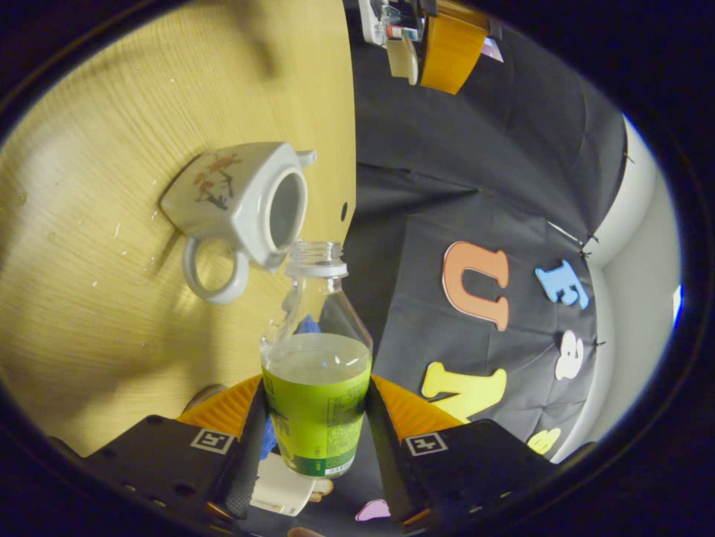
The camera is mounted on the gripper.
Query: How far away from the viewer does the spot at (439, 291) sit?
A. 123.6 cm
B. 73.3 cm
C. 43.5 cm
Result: B. 73.3 cm
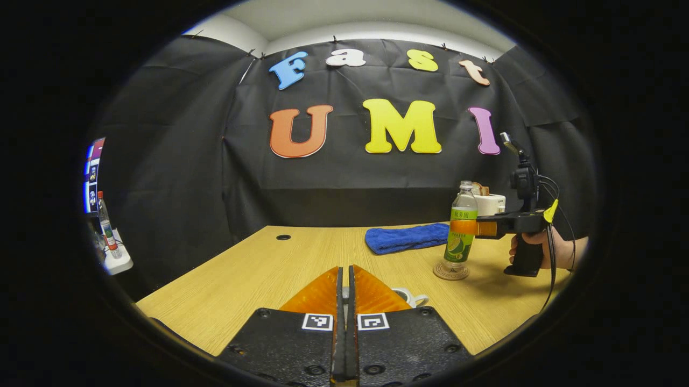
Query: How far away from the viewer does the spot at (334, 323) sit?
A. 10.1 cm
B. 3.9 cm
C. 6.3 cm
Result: C. 6.3 cm
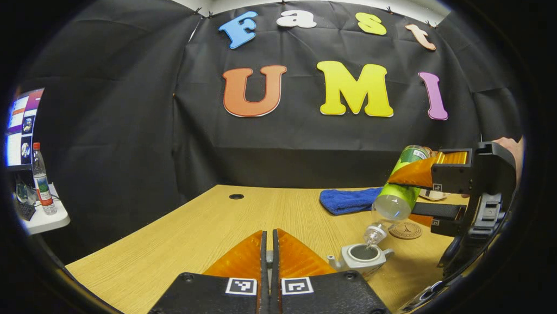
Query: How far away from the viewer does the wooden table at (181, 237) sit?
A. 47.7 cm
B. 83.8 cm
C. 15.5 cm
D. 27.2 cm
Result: D. 27.2 cm
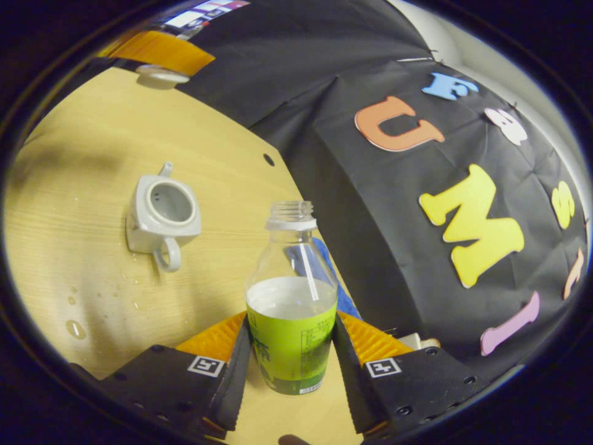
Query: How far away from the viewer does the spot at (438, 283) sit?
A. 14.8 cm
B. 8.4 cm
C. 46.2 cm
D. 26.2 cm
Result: C. 46.2 cm
